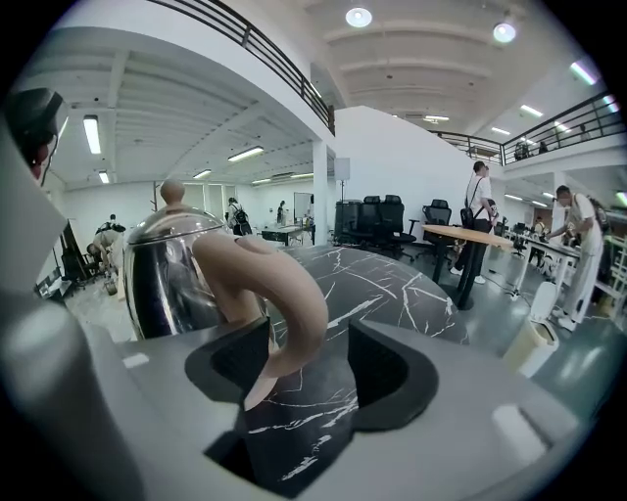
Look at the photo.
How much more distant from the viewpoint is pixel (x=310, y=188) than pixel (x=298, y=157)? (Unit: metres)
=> 1.31
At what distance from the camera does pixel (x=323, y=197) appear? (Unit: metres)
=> 3.12
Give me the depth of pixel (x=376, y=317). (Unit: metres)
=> 0.25
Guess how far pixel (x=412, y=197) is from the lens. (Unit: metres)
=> 3.04
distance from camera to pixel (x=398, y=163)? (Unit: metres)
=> 3.03
